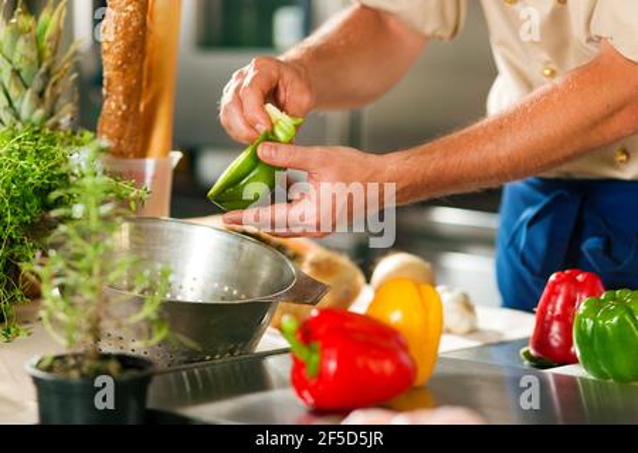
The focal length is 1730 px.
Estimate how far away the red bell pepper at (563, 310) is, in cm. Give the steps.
Edges: (580, 269), (542, 367)
Physical size ≈ 9.4 cm
Size in the image = √((580 − 542)² + (367 − 269)²) = 105 px
Depth = focal length × physical size ÷ size in the image = 1730 × 9.4 ÷ 105 = 154.9 cm
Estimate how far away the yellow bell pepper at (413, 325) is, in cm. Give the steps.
Edges: (377, 286), (433, 370)
Physical size ≈ 7.5 cm
Size in the image = √((433 − 377)² + (370 − 286)²) = 101 px
Depth = focal length × physical size ÷ size in the image = 1730 × 7.5 ÷ 101 = 128.5 cm
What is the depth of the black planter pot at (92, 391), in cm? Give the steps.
Edges: (29, 374), (153, 374)
Physical size ≈ 8.3 cm
Size in the image = 153 − 29 = 124 px
Depth = focal length × physical size ÷ size in the image = 1730 × 8.3 ÷ 124 = 115.8 cm
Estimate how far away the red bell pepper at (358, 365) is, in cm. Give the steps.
Edges: (290, 370), (416, 370)
Physical size ≈ 8.7 cm
Size in the image = 416 − 290 = 126 px
Depth = focal length × physical size ÷ size in the image = 1730 × 8.7 ÷ 126 = 119.5 cm
